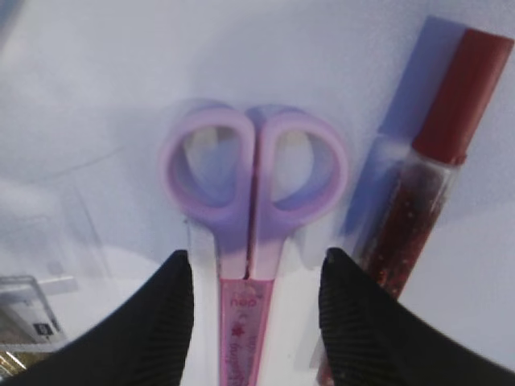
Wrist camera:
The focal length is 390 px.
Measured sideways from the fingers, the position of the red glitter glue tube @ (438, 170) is 4.8cm to the right.
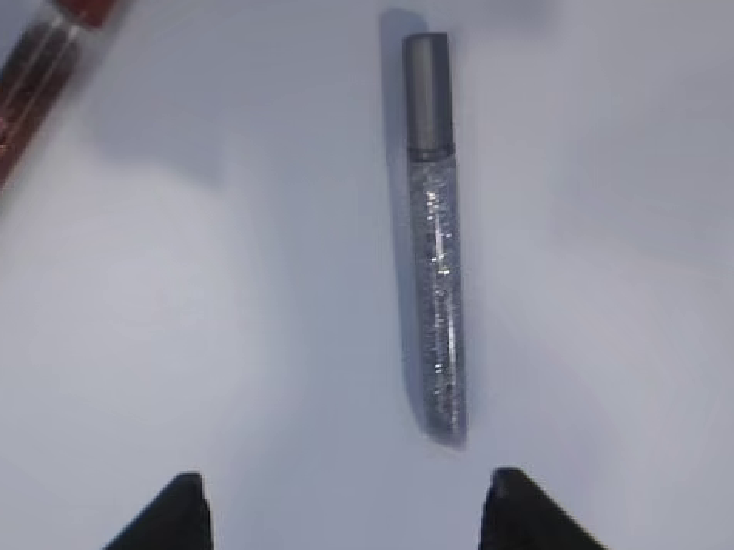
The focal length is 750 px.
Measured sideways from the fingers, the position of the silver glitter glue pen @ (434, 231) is 2.9cm to the right.
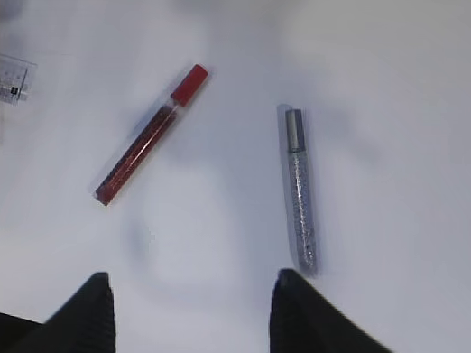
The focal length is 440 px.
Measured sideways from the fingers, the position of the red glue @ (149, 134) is 2.7cm to the left.
